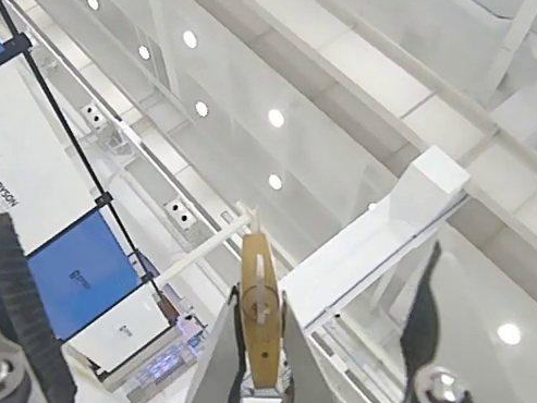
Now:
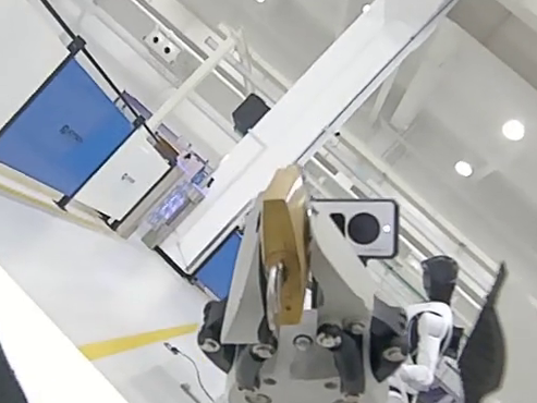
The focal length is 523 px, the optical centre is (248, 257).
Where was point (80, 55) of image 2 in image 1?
[105, 208]
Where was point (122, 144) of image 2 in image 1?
[127, 296]
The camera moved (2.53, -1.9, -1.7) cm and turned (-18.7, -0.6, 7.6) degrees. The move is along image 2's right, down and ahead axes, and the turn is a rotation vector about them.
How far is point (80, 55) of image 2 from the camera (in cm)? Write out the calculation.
Match in image 1: (105, 208)
Lens distortion: small
Corrected for the turn = (105, 208) rotated by (18.7, 0.6, -7.6) degrees = (82, 46)
Disparity in y = 46 - 55 = -9 px, too small to triangulate
Depth ~ 347.8 cm
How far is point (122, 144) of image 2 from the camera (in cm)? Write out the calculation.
Match in image 1: (127, 296)
Lens distortion: small
Corrected for the turn = (127, 296) rotated by (18.7, 0.6, -7.6) degrees = (125, 139)
Disparity in y = 139 - 144 = -5 px, too small to triangulate
Depth ~ 471.6 cm
